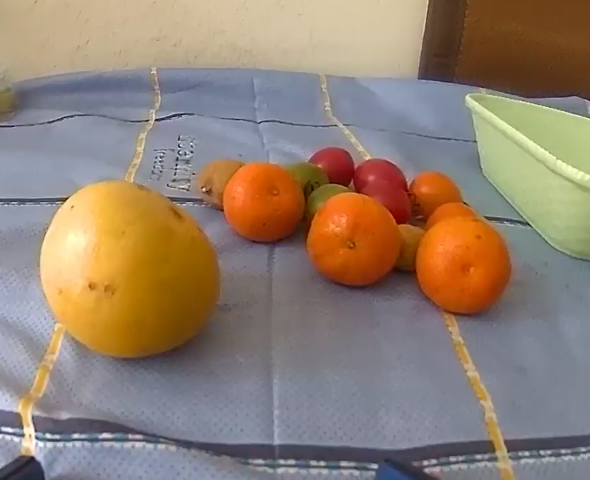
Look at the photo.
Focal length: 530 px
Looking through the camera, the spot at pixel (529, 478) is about 14.8 cm away.
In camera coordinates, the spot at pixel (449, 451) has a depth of 15.6 cm.
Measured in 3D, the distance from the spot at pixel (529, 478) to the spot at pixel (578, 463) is 2.5 cm.
